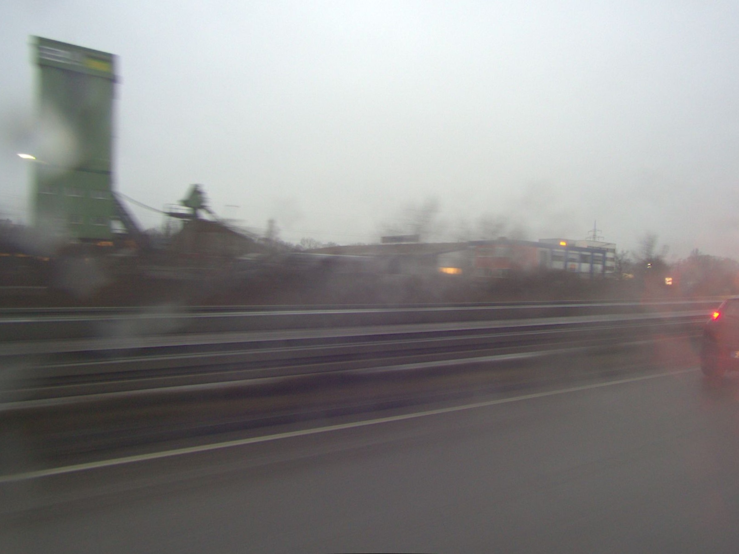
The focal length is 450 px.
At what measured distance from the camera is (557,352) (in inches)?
353

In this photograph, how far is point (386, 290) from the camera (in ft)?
74.9

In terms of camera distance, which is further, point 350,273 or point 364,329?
point 350,273

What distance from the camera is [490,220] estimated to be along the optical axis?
111 feet

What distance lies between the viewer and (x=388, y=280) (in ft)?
78.7

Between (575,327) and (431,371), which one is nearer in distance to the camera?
(431,371)

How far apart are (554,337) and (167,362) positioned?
6221 millimetres

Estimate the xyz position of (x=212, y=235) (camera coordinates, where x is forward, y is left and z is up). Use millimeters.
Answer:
(25306, 8614, 2175)

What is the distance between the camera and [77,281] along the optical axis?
17.1m

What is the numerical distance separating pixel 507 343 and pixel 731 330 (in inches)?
118

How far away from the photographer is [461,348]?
6.93 metres

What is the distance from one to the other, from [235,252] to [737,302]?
21179 mm

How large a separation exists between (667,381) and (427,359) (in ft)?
11.3

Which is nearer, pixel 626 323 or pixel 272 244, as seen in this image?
pixel 626 323

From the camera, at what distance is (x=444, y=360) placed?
24.9 ft

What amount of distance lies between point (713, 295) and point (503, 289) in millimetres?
25369

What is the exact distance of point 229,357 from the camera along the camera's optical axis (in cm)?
530

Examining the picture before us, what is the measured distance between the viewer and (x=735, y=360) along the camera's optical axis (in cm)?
579

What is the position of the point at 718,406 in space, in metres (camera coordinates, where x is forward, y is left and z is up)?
(5.79, -4.59, -1.63)

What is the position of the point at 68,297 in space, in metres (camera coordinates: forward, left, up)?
(16.76, 10.82, -0.70)

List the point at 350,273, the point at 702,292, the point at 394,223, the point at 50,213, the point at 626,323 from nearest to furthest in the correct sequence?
the point at 702,292
the point at 626,323
the point at 350,273
the point at 394,223
the point at 50,213

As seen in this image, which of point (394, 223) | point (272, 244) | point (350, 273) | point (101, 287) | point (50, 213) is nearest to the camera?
point (101, 287)

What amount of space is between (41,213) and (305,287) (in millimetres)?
45387
